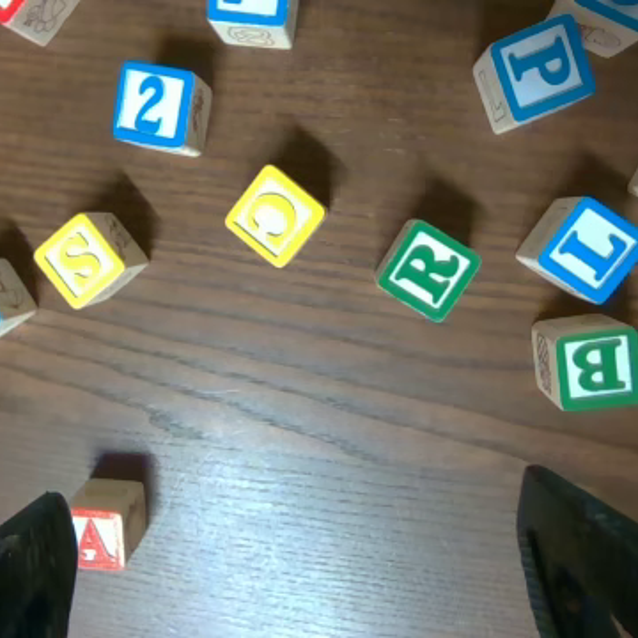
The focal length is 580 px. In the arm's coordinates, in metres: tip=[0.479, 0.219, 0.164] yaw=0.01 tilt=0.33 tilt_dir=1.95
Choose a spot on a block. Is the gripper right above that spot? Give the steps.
Block: pixel (585, 247)
Going straight down, the gripper lands at: (325, 350)
Error right in the image ~ 0.096 m
Error up in the image ~ 0.047 m
Image right, in the arm's axes = (cos(yaw), sin(yaw)) = (cos(0.01), sin(0.01)) = (1.000, 0.010)
Image up, in the arm's axes = (-sin(yaw), cos(yaw)) = (-0.010, 1.000)
Move = error right * image right + error up * image up = 0.096 * (1.000, 0.010) + 0.047 * (-0.010, 1.000) = (0.096, 0.048) m
Target = tip + move = (0.479, 0.219) + (0.096, 0.048) = (0.575, 0.267) m
Length of the move = sqrt(0.096**2 + 0.048**2) = 0.107 m
Lined up (within 0.02 m)? 0.107 >= 0.02, so no
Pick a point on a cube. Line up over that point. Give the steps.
Cube: pixel (534, 77)
Going straight down, the gripper lands at: (325, 350)
Error right in the image ~ 0.074 m
Error up in the image ~ 0.107 m
Image right, in the arm's axes = (cos(yaw), sin(yaw)) = (cos(0.01), sin(0.01)) = (1.000, 0.010)
Image up, in the arm's axes = (-sin(yaw), cos(yaw)) = (-0.010, 1.000)
Move = error right * image right + error up * image up = 0.074 * (1.000, 0.010) + 0.107 * (-0.010, 1.000) = (0.073, 0.108) m
Target = tip + move = (0.479, 0.219) + (0.073, 0.108) = (0.552, 0.327) m
Length of the move = sqrt(0.073**2 + 0.108**2) = 0.130 m
Lined up before moving (within 0.02 m)? 0.130 >= 0.02, so no
